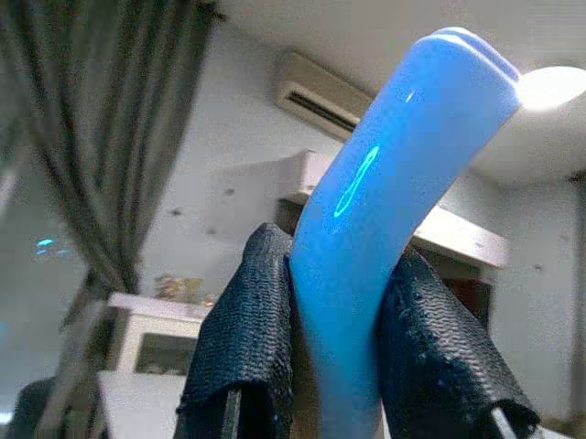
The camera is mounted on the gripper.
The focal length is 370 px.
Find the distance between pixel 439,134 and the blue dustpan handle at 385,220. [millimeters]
I'd say 19mm.
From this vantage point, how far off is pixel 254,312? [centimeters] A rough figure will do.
Close to 6cm.
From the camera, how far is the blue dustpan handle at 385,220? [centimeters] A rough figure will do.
That's 7cm.
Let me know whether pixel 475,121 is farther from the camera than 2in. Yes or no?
yes
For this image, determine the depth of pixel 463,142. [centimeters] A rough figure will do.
Its depth is about 7cm.
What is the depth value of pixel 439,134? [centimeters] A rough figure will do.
Roughly 7cm from the viewpoint.
